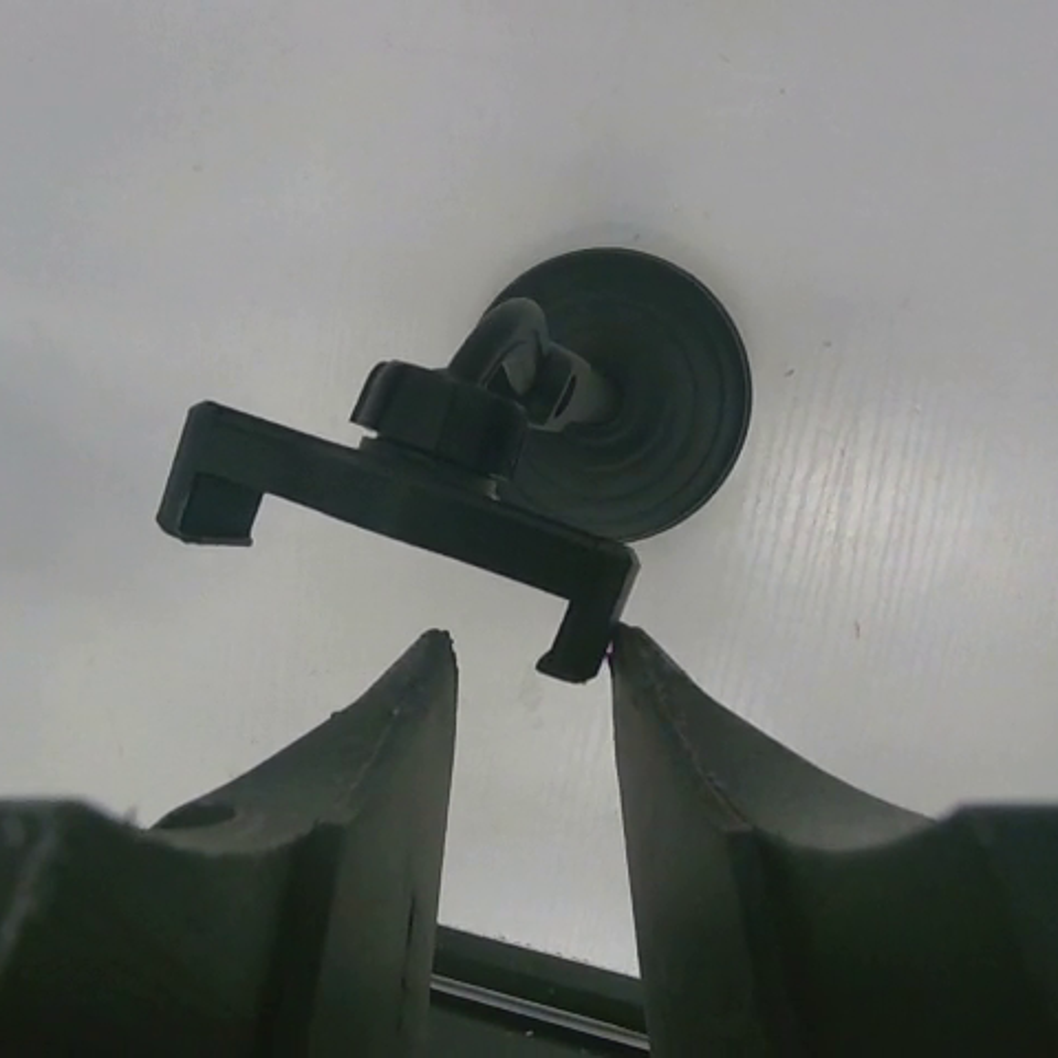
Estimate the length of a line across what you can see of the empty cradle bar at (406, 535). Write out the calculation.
Physical span ≈ 7.7 cm
Edges: (176, 451), (617, 613)
Span in pixels = √((617 − 176)² + (613 − 451)²) = 470 px
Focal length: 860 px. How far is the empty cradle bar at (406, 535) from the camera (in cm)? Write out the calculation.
Distance = focal length × physical span ÷ span in pixels = 860 × 7.7 ÷ 470 = 14.1 cm
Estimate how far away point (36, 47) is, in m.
0.360
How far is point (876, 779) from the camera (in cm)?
33.6
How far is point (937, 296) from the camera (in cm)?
31.0
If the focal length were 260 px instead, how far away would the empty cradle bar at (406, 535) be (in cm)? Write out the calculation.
Distance = focal length × physical span ÷ span in pixels = 260 × 7.7 ÷ 470 = 4.3 cm
